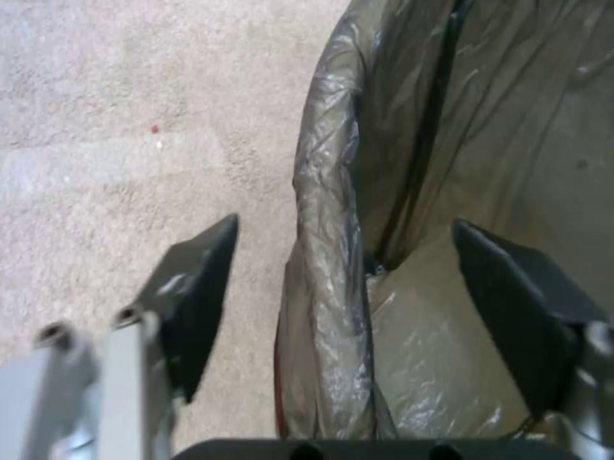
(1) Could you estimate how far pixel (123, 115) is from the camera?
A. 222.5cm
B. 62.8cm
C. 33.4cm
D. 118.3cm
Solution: C
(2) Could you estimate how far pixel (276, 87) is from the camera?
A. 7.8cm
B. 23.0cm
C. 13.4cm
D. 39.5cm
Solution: D
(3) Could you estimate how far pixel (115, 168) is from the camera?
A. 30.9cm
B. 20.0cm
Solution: A
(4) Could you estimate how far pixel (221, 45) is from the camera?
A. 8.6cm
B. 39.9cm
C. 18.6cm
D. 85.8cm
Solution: B
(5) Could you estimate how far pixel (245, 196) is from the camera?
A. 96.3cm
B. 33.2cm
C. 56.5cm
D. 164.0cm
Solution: B
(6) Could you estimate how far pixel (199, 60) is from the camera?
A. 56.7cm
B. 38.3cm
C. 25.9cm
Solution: B
